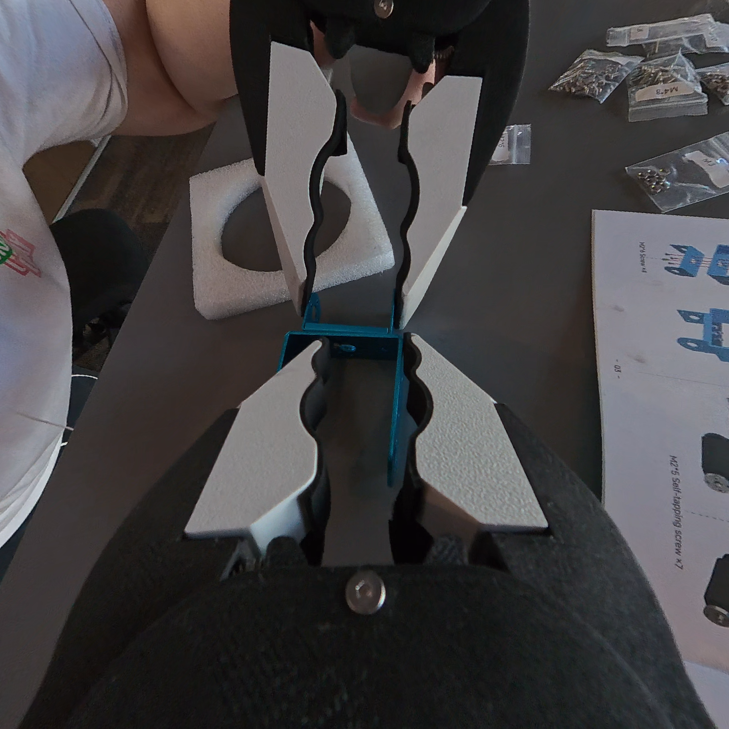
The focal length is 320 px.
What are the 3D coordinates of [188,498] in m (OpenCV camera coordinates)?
(-0.037, 0.028, 0.069)

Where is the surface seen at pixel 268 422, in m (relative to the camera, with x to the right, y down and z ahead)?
(-0.026, 0.016, 0.089)

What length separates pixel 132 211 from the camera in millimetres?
2002

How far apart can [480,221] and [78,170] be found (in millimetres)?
2981

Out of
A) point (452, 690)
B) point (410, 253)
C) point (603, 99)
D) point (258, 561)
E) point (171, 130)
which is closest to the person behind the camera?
point (452, 690)

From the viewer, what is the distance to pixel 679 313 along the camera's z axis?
5.99 inches

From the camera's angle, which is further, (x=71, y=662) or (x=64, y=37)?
(x=64, y=37)

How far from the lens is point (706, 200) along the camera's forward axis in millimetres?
178

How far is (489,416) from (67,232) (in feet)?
5.473

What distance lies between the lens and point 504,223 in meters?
0.192

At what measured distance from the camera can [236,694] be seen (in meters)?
0.041

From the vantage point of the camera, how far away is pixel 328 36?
11.0cm

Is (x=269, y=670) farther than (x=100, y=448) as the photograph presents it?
No

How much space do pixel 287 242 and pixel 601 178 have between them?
0.644ft

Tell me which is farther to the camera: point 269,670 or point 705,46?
point 705,46

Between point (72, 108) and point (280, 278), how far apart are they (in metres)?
0.252

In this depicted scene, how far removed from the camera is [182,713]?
0.129 feet

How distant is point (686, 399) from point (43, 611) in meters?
0.291

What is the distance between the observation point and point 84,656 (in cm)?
4.7

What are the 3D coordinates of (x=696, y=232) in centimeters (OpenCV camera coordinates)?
(18.0, -7.1, 17.1)

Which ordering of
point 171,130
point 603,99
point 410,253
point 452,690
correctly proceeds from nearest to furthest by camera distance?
point 452,690
point 410,253
point 603,99
point 171,130

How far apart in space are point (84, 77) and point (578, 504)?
0.407 m

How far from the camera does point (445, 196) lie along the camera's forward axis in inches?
5.15
